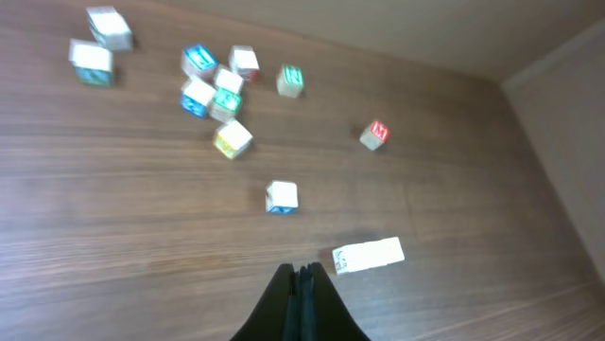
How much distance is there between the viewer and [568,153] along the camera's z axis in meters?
0.70

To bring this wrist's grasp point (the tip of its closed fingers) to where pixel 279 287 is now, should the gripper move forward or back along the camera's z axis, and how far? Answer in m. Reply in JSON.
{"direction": "back", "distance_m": 0.019}

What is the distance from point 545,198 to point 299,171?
1.991ft

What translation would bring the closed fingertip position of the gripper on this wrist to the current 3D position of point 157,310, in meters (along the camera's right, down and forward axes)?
(-0.138, 0.099, 0.196)

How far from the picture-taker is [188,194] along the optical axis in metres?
0.35

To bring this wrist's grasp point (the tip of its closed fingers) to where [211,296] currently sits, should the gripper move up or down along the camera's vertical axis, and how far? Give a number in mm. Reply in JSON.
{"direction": "down", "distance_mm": 96}

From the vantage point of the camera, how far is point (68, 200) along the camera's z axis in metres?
0.30

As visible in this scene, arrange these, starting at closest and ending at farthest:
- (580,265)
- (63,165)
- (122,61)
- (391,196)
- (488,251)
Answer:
(63,165), (122,61), (391,196), (488,251), (580,265)

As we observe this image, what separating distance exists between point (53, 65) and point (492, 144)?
78.5cm

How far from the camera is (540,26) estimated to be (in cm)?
64.9

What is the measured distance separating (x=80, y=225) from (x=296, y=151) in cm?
26.5

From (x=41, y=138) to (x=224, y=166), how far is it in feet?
0.61

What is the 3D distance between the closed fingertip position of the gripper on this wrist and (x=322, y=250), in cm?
30.5

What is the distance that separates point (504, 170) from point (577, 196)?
0.646 ft

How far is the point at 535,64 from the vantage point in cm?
76.2

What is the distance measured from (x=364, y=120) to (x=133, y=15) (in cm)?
37.9

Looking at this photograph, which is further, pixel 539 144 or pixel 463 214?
pixel 539 144

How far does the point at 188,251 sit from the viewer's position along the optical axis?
0.33 m

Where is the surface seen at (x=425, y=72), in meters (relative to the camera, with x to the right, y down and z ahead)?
(0.276, -0.221, 0.685)

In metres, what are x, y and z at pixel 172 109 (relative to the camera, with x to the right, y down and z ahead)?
(-0.165, -0.078, 0.386)

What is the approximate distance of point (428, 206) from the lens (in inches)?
19.99

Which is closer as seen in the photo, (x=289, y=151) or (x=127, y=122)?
(x=127, y=122)

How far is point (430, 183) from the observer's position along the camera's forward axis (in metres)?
0.53

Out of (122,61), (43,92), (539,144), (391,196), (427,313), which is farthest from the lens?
(539,144)

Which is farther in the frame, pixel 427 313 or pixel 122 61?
pixel 427 313

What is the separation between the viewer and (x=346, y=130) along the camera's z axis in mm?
501

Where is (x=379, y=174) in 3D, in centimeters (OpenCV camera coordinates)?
(12.2, 0.6, 49.0)
